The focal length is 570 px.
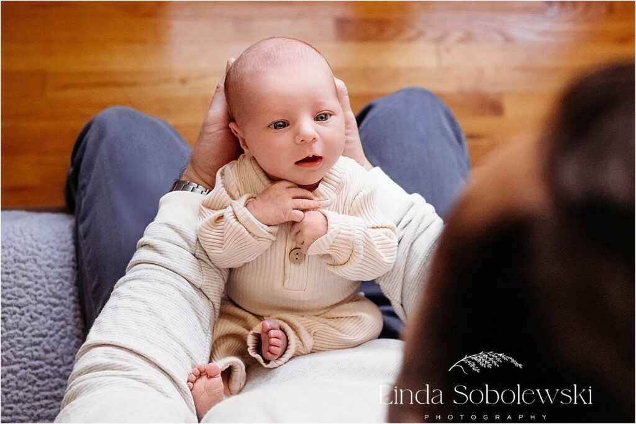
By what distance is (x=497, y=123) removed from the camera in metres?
1.03

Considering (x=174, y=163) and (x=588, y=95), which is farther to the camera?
(x=174, y=163)

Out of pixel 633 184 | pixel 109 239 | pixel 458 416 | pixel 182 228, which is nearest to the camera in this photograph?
pixel 633 184

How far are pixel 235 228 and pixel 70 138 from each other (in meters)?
0.75

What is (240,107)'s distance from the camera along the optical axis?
0.63m

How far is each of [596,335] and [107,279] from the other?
2.17ft

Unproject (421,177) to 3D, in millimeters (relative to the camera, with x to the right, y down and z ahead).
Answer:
(156, -52, 854)

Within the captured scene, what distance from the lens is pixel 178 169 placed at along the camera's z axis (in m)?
0.90

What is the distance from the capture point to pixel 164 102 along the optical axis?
1.24m

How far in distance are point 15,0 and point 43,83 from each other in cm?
21

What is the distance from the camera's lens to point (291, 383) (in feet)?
1.77

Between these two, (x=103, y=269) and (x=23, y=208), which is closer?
(x=103, y=269)

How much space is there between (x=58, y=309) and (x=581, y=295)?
2.55ft

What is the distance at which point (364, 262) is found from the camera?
636 millimetres

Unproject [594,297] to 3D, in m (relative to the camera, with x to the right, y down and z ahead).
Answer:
(0.12, 0.04, 0.25)

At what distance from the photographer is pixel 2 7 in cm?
127

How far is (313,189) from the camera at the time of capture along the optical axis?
0.68 m

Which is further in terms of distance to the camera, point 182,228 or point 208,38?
point 208,38

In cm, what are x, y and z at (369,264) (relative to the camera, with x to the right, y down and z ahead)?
(6, 6, 64)

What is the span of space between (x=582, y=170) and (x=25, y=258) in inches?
33.0

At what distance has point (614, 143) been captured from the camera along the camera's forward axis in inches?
9.4

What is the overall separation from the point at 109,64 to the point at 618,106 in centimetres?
121

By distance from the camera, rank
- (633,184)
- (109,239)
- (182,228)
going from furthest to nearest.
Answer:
(109,239) → (182,228) → (633,184)
